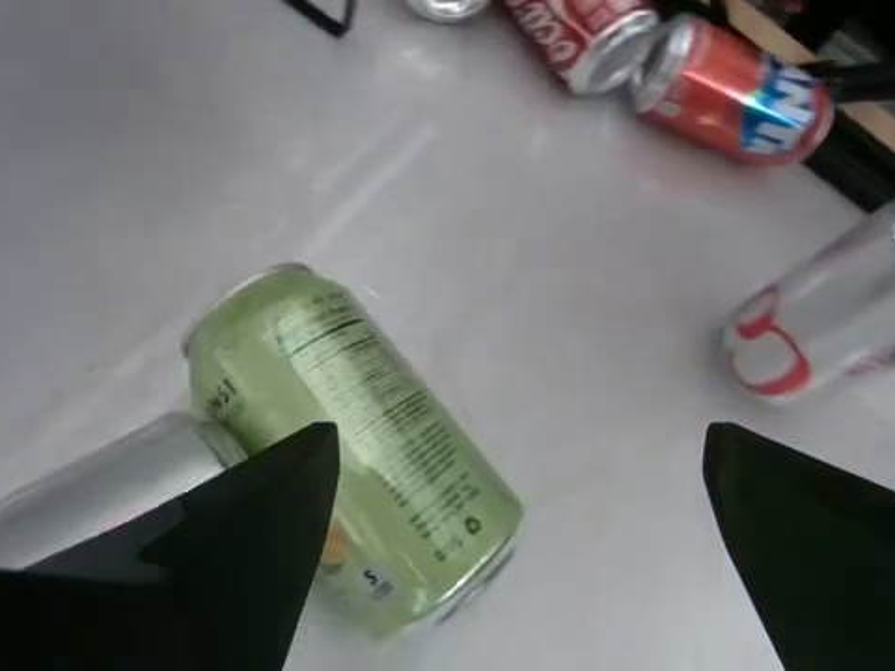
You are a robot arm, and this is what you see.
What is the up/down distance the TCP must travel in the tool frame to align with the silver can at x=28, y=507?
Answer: down: 3.3cm
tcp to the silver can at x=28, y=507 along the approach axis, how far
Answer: 2.7cm
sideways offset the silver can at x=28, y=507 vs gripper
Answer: left: 11.6cm
